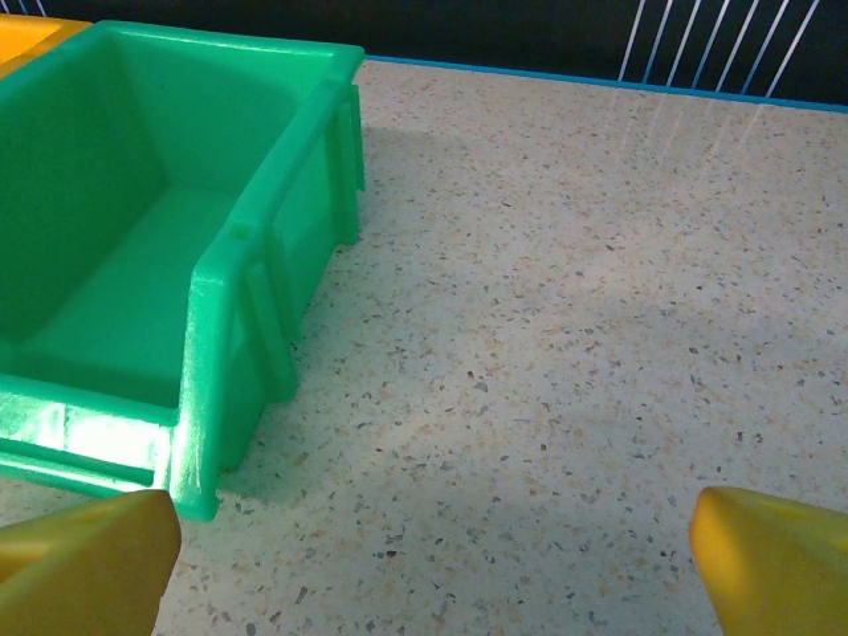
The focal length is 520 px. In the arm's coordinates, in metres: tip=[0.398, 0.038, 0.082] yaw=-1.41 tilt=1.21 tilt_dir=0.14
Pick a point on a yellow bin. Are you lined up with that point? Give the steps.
Yellow bin: pixel (28, 36)
Spot straight below the gripper: (423, 620)
Error right in the picture ≈ -0.176 m
Error up in the picture ≈ 0.210 m
Picture right, in the arm's axes = (cos(yaw), sin(yaw)) = (cos(-1.41), sin(-1.41)) = (0.160, -0.987)
Picture up, in the arm's axes = (-sin(yaw), cos(yaw)) = (0.987, 0.160)
Move = error right × picture right + error up × picture up = -0.176 × (0.160, -0.987) + 0.210 × (0.987, 0.160) = (0.179, 0.207) m
New position = tip + move = (0.398, 0.038) + (0.179, 0.207) = (0.577, 0.245) m
Length of the move = √(0.179² + 0.207²) = 0.274 m
Lined up (within 0.02 m)? 0.274 ≥ 0.02, so no
